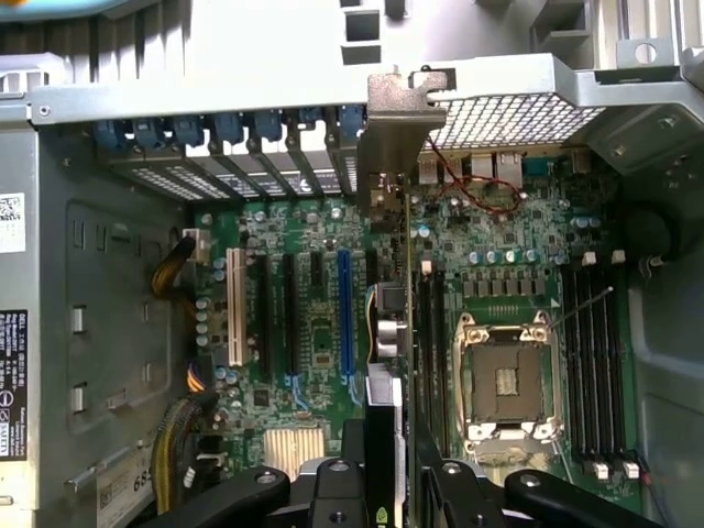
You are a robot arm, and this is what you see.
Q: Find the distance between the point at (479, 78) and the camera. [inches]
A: Roughly 7.0 inches.
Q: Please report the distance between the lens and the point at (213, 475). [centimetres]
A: About 31.7 centimetres.
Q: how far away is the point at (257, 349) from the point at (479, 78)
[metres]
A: I'd say 0.238 metres.
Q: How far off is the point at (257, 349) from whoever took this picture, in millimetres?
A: 327 millimetres, roughly.
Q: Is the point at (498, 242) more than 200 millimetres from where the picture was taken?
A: yes
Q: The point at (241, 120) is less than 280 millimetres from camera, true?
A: yes
